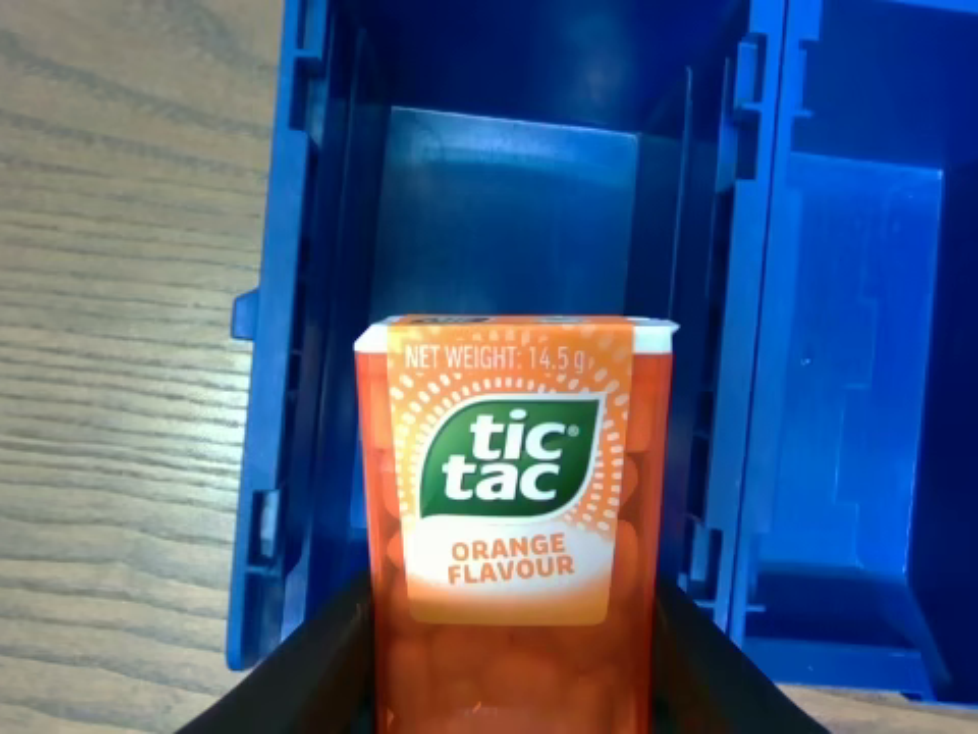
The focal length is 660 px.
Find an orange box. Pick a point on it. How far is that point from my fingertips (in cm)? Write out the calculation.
Where the fingertips would meet: at (501, 613), depth ~ 9.6 cm
Orange box: at (510, 400), depth ~ 7.7 cm
Forward = object depth - fingertip depth = 7.7 - 9.6 = -1.9 cm
Right of the fingertips ~ 0.1 cm
Down from the fingertips ~ -3.2 cm
Total distance = sqrt(forward**2 + right**2 + down**2) = sqrt((-1.9)**2 + 0.1**2 + (-3.2)**2) = 3.7 cm
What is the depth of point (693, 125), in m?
0.159
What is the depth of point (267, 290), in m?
0.124
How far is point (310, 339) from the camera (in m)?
0.140
